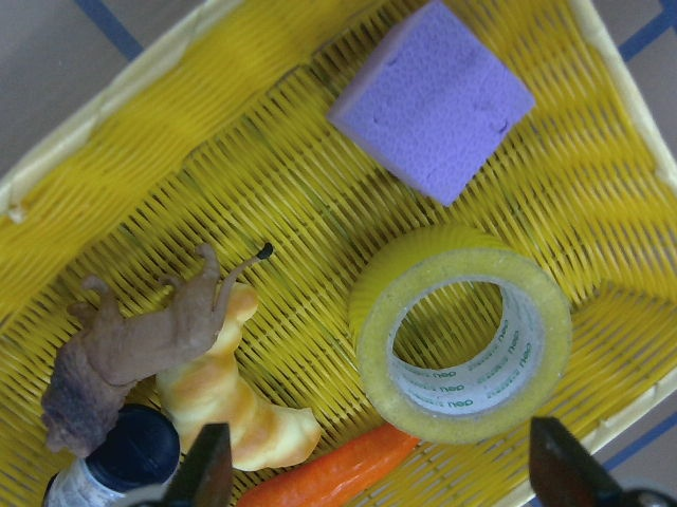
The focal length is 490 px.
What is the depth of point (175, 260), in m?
0.268
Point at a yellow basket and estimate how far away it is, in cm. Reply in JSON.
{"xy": [160, 160], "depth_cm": 23.3}
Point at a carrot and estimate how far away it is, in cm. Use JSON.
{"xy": [339, 470], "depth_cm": 29.1}
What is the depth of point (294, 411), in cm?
29.2
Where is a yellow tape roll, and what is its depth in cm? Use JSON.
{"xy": [454, 248], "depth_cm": 22.7}
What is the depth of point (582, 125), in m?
0.234
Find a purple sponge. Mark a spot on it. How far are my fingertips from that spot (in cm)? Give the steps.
Where the fingertips would meet: at (377, 433), depth ≈ 16.0 cm
Purple sponge: at (434, 101), depth ≈ 19.1 cm
Ahead = object depth - fingertip depth = 19.1 - 16.0 = 3.1 cm
Right of the fingertips ≈ 2.4 cm
Down from the fingertips ≈ -11.8 cm
Straight-line distance = √(ahead² + right² + down²) = √(3.1² + 2.4² + (-11.8)²) = 12.4 cm
